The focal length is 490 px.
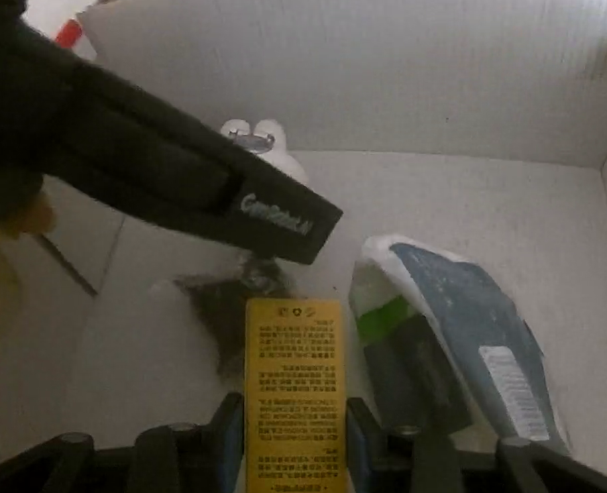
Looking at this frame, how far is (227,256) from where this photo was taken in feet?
0.81

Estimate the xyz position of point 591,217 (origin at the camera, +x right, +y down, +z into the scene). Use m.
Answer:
(0.148, -0.018, 0.227)

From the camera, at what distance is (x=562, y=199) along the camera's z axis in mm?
235

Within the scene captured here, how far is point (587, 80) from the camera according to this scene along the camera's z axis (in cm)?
20.0

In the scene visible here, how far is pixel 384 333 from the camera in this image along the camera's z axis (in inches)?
7.15

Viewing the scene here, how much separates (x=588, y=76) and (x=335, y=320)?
17.0 cm

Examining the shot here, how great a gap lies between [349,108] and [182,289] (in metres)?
0.12

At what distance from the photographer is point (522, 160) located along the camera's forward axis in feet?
0.83

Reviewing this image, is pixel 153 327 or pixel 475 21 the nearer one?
pixel 475 21

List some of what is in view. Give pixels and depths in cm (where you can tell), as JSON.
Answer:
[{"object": "box", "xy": [375, 62], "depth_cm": 22.3}, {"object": "rabbit badge", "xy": [265, 142]}, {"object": "flat yellow packet", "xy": [296, 404], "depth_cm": 13.2}, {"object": "dark crumpled packet", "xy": [228, 310], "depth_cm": 22.9}, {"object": "white-and-blue bag", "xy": [449, 343], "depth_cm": 13.6}]

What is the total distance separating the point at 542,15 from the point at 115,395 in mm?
256

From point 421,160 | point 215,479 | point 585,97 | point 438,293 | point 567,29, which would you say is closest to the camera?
point 215,479

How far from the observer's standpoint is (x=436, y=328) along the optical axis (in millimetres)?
140

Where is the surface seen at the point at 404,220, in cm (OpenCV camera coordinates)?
(5.0, -1.3, 24.3)

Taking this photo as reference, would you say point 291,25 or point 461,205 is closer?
point 291,25

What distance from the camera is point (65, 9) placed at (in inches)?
18.20

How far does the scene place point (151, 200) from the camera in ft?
0.32

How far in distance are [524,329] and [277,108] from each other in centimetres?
16.4
